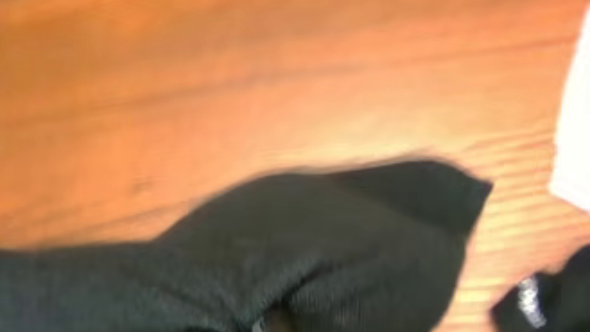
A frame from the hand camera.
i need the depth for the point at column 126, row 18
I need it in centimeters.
61 cm.

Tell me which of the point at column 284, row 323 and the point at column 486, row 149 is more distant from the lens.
The point at column 486, row 149.

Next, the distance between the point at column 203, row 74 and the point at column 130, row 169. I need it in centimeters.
12 cm.

